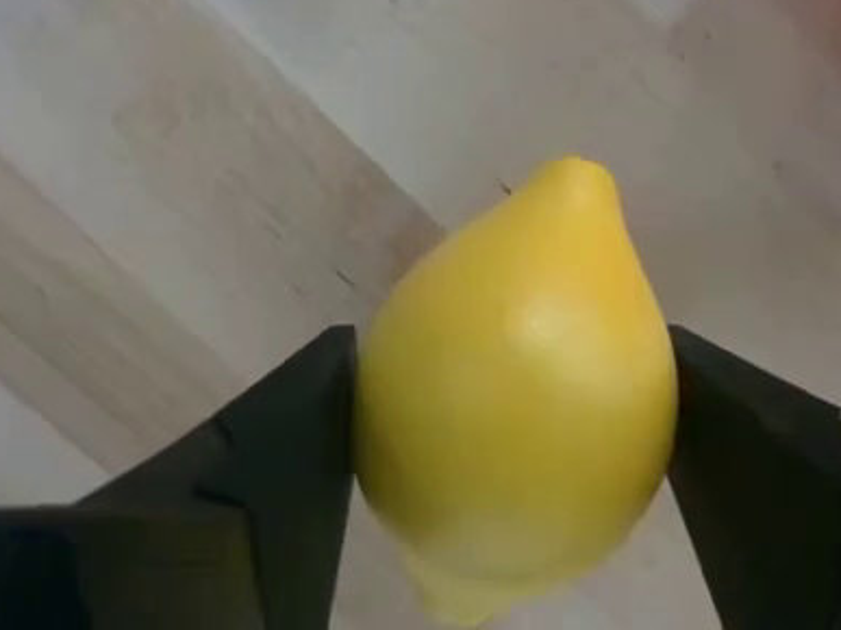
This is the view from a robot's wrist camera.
Give your best guess for how wide the yellow toy lemon is.
A. 2.1 cm
B. 9.4 cm
C. 4.5 cm
D. 19.8 cm
=> C
